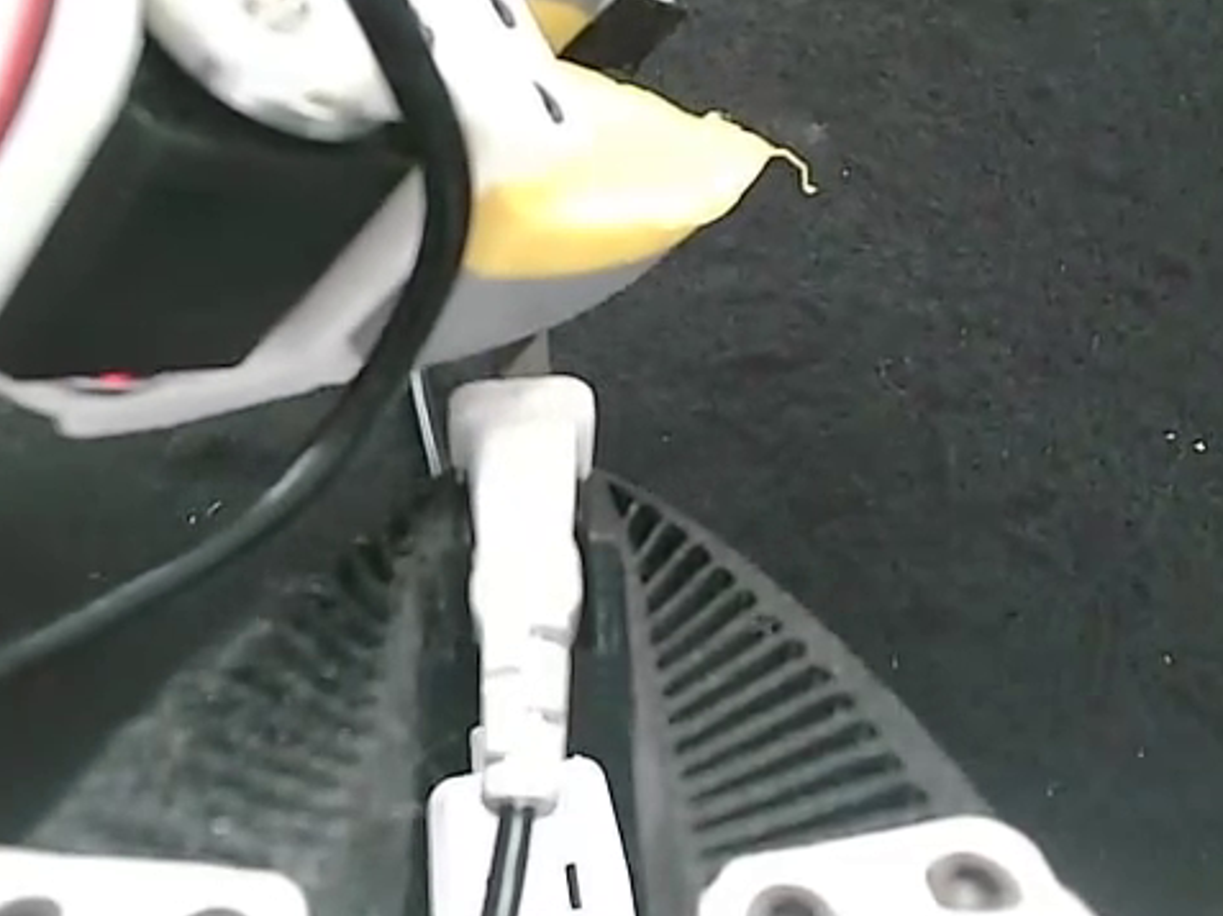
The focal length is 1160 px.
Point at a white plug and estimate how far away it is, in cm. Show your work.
Position in the image: (521, 432)
Opposite edges: (521, 381), (521, 804)
Size in the image = 804 - 381 = 423 px
Actual size ≈ 4.4 cm
Distance from the camera = focal length * actual size / size in the image = 1160 * 4.4 / 423 = 12.1 cm
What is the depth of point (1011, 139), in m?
0.261
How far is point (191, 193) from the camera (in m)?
0.079
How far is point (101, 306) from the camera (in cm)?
8.4
